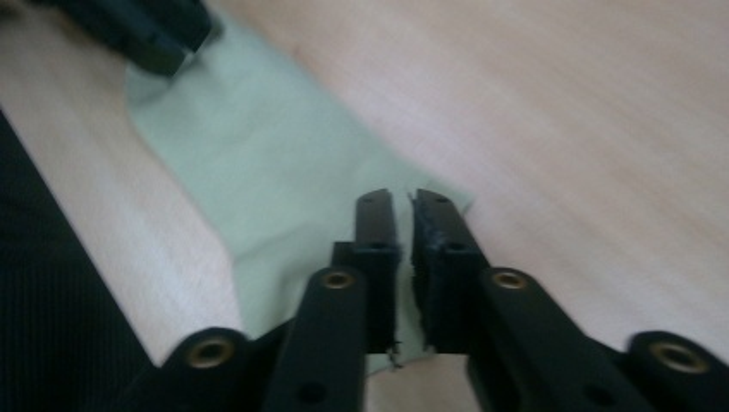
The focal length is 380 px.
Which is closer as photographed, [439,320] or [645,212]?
[439,320]

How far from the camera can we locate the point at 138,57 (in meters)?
0.145

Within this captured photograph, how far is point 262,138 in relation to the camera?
0.154 meters

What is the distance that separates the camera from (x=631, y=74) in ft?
0.548

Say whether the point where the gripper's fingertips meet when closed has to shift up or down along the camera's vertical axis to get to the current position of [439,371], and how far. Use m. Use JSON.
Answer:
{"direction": "down", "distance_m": 0.049}

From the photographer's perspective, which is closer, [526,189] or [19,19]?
[526,189]

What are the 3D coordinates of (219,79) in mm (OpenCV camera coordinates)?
(-64, -55, 164)

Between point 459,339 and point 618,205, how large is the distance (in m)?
0.107

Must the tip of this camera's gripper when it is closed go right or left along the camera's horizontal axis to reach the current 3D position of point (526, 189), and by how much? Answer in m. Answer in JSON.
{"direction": "right", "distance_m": 0.056}

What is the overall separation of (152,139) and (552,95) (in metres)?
0.178

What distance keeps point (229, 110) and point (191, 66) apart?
3.1cm

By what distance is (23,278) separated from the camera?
144 mm

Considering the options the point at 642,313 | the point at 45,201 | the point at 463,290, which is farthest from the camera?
the point at 45,201

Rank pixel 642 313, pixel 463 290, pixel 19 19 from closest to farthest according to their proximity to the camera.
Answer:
pixel 463 290 → pixel 642 313 → pixel 19 19

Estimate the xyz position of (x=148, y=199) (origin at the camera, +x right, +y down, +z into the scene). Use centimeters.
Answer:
(-9.0, -0.2, 15.5)

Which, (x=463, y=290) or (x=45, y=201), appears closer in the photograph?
(x=463, y=290)

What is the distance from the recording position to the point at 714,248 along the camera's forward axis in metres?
0.136

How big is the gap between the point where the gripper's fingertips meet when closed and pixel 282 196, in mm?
50

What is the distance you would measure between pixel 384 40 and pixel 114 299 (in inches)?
6.39

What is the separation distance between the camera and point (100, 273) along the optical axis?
0.145 metres

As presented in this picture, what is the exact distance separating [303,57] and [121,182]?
9.9 cm

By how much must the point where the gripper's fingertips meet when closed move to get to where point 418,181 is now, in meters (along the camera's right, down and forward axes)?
(0.013, -0.016, 0.035)

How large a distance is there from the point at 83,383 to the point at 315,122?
12.9 centimetres

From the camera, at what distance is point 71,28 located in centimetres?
19.5

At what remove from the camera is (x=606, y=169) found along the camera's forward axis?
150mm

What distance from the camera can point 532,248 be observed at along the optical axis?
0.140 meters

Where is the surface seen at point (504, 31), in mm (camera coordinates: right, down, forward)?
(68, -84, 180)
